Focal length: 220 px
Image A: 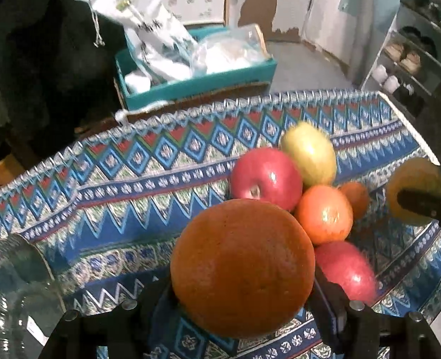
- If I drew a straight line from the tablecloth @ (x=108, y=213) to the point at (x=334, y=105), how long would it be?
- roughly 0.382 m
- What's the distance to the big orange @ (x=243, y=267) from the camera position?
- roughly 0.072 m
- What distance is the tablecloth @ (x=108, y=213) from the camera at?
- roughly 0.202 m
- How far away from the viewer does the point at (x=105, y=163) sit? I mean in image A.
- roughly 0.233 m
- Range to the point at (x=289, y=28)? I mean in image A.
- roughly 1.390 m
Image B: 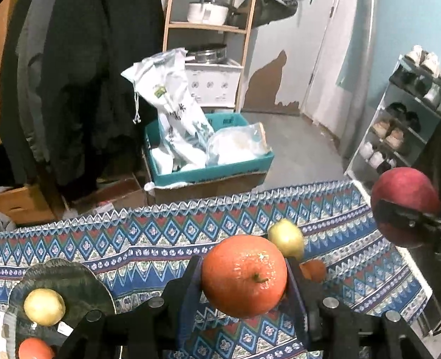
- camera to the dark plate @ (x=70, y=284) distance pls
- roughly 0.273 m
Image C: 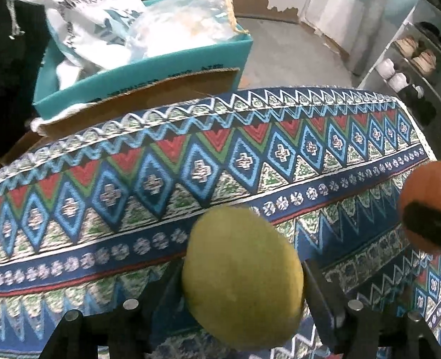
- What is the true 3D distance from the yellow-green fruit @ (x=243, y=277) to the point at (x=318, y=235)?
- roughly 0.114 m
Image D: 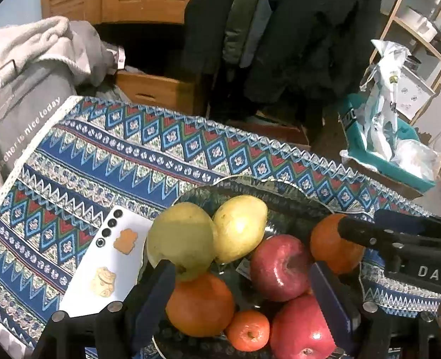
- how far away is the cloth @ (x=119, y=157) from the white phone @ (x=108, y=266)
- roughly 0.158 m
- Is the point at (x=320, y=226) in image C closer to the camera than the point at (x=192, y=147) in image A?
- yes
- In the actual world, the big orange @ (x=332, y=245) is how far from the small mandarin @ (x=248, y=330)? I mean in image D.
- roughly 0.116 m
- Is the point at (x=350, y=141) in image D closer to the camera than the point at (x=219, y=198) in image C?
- no
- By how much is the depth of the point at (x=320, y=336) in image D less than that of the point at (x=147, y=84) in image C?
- 0.152 m
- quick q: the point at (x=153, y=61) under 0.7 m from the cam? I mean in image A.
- yes
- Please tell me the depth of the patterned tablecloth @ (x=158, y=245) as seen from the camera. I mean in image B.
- roughly 0.341 m
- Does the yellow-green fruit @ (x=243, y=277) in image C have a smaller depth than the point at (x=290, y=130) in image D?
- yes
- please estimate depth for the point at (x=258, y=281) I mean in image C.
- roughly 0.076 m
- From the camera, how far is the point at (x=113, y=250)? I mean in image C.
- roughly 0.134 m
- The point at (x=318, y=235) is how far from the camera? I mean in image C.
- roughly 0.163 m
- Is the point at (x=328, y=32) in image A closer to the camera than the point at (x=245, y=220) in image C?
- no
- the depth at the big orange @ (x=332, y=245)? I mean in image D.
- roughly 0.183 m
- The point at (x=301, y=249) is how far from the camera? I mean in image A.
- roughly 0.079 m
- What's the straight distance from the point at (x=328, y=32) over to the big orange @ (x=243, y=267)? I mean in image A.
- roughly 1.876 m
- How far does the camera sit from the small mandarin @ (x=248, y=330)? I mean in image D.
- roughly 0.164 m
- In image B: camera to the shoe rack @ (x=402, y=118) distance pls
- roughly 0.827 m
